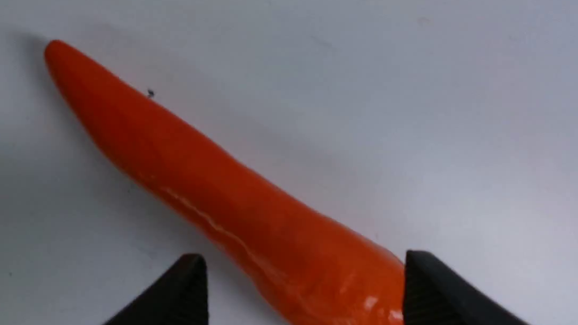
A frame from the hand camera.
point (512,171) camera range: 21.0 centimeters
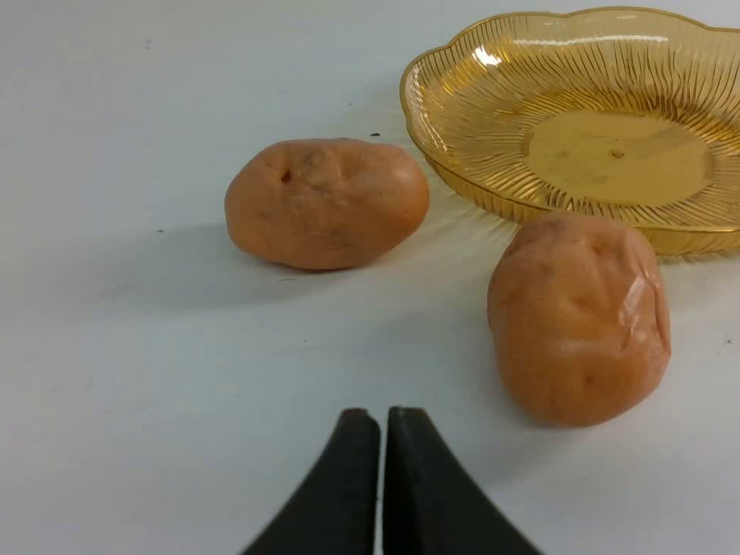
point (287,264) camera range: 33.0 centimeters
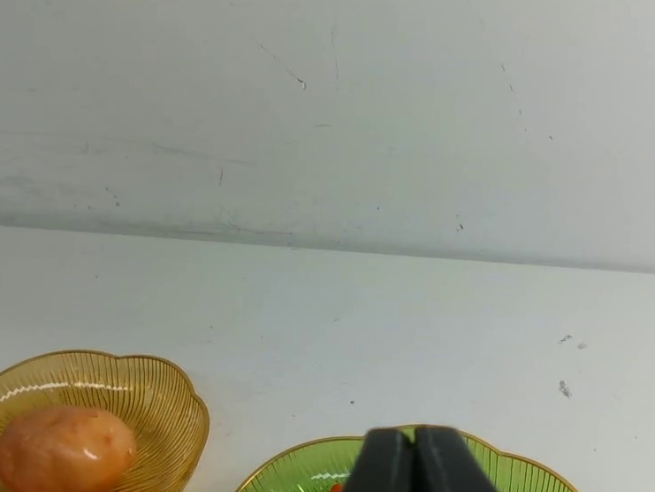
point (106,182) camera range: 93.8 centimeters
